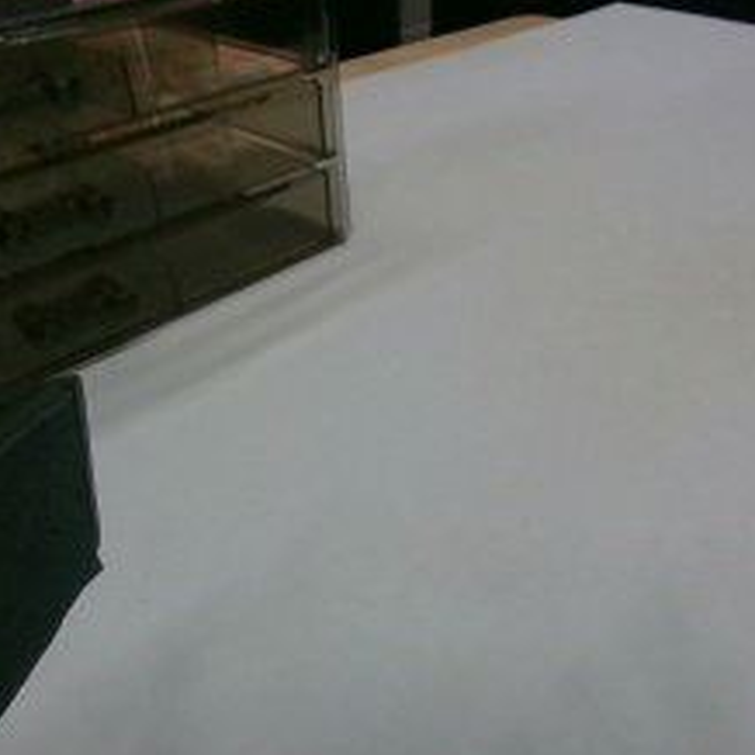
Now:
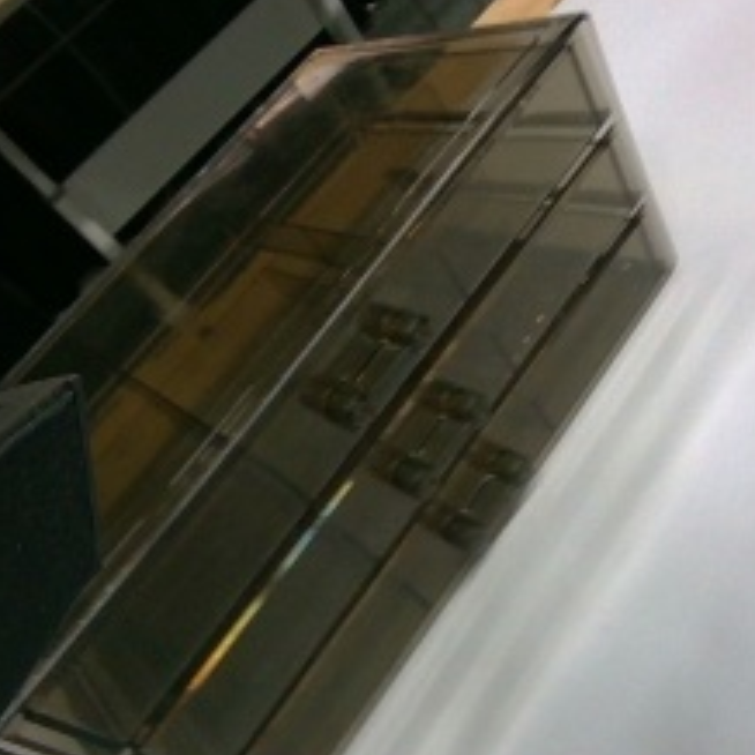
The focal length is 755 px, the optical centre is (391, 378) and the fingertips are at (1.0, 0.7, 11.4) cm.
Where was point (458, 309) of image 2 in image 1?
[126, 131]
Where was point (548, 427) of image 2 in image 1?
[174, 303]
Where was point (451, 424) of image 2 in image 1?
[77, 214]
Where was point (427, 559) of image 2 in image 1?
out of view
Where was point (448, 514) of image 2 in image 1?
[36, 317]
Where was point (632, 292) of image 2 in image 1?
[299, 236]
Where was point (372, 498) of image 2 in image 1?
out of view
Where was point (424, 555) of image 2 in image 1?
out of view
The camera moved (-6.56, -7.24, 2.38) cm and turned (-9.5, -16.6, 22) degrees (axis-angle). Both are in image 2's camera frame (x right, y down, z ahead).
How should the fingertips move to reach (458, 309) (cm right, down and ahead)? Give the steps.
Match in image 1: (126, 131)
Lens distortion: small
Corrected for the turn = (126, 131) rotated by (9.5, 16.6, -22) degrees = (248, 88)
Shift in y = 88 - 309 = -221 px
Pixels from centre = 88 - 378 = -290 px
Depth = (focal length × move down - pixels from centre × move ahead) / shift = (755 × (-7.24) - (-290) × 2.38) / (-221) = (-5466.2 - (-690.2)) / (-221) = -4776 / (-221) = 21.6 cm
Right of the camera = (x - centre x) × depth / focal length = (458 - 391) × 21.6 / 755 = 1.9 cm
Down from the camera = (y - centre y) × depth / focal length = (309 - 378) × 21.6 / 755 = -2.0 cm
From the fingertips = (right, down, depth) - fingertips = (1.9, -2.0, 21.6) - (1.0, 0.7, 11.4) = (0.9, -2.7, 10.2) cm
Between the fingers? no
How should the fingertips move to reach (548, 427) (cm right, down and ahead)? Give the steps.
Match in image 1: (174, 303)
Lens distortion: small
Corrected for the turn = (174, 303) rotated by (9.5, 16.6, -22) degrees = (356, 227)
Shift in y = 227 - 427 = -200 px
Pixels from centre = 227 - 378 = -151 px
Depth = (focal length × move down - pixels from centre × move ahead) / shift = (755 × (-7.24) - (-151) × 2.38) / (-200) = (-5466.2 - (-359.38)) / (-200) = -5106.82 / (-200) = 25.5 cm
Right of the camera = (x - centre x) × depth / focal length = (548 - 391) × 25.5 / 755 = 5.3 cm
Down from the camera = (y - centre y) × depth / focal length = (427 - 378) × 25.5 / 755 = 1.7 cm
From the fingertips = (right, down, depth) - fingertips = (5.3, 1.7, 25.5) - (1.0, 0.7, 11.4) = (4.3, 1.0, 14.1) cm
Between the fingers? no
